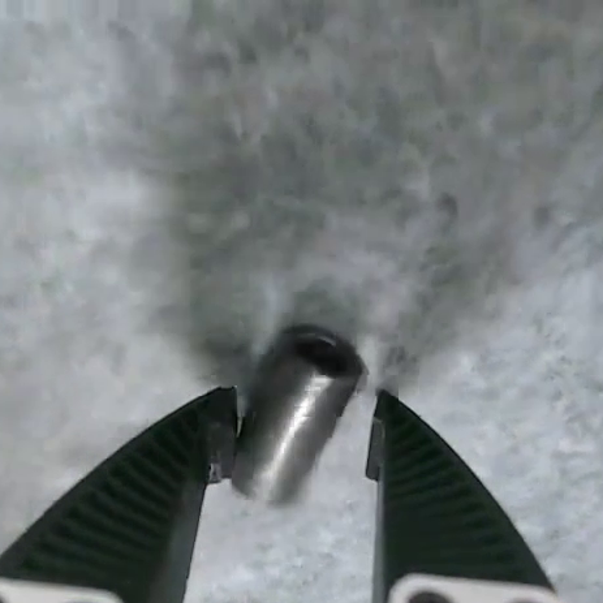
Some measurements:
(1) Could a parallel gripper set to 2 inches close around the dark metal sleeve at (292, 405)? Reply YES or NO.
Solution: YES.
